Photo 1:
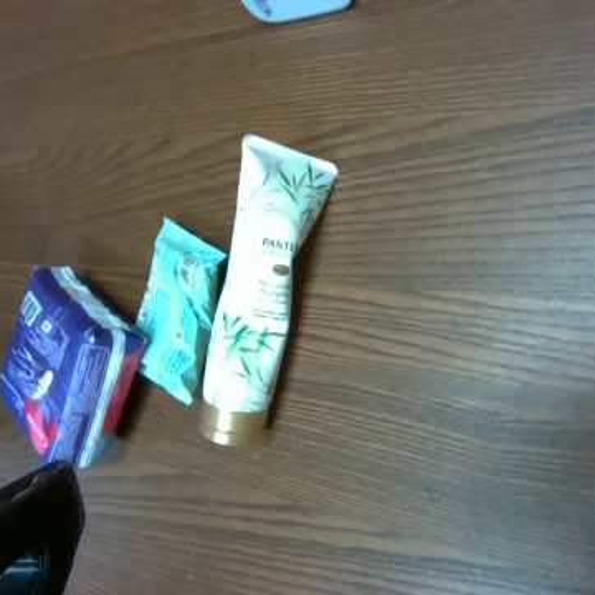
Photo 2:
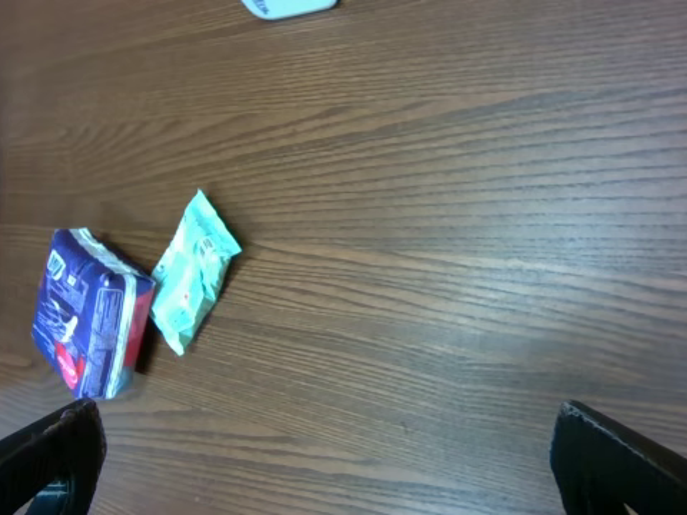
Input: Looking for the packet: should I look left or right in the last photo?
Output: Left
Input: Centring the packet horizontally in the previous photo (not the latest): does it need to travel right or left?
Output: Right
